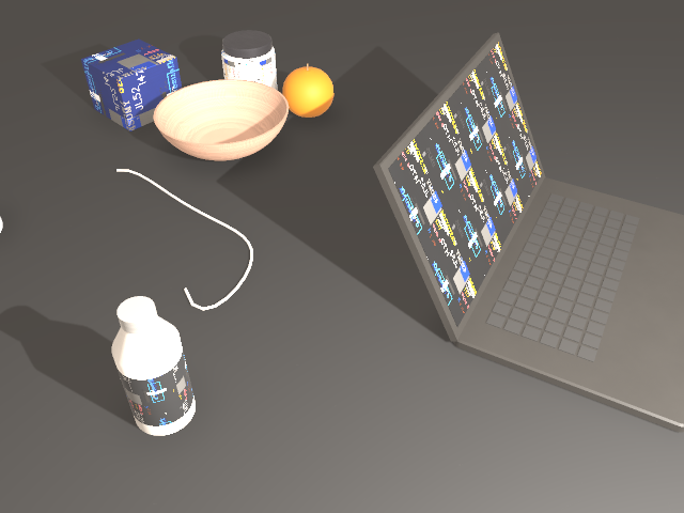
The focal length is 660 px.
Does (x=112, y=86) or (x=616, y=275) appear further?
(x=112, y=86)

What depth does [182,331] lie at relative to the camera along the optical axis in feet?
2.278

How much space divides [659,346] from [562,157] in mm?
371

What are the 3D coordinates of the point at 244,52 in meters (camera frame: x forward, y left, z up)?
(1.008, 0.150, 0.313)

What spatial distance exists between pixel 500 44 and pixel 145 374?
574mm

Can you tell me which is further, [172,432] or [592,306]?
[592,306]

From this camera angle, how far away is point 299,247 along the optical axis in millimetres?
799

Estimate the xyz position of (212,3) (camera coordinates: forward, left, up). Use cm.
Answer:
(140.5, 27.8, 54.1)

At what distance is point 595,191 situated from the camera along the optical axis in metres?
0.867

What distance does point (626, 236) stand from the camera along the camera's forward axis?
795 millimetres

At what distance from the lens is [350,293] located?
2.424ft

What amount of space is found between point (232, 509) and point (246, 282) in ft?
0.900

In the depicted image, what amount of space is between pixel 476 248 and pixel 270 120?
420 millimetres

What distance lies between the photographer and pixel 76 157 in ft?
3.112

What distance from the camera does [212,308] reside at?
2.360 ft

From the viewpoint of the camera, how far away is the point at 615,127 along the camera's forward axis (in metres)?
1.016

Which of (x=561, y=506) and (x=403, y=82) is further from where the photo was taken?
(x=403, y=82)
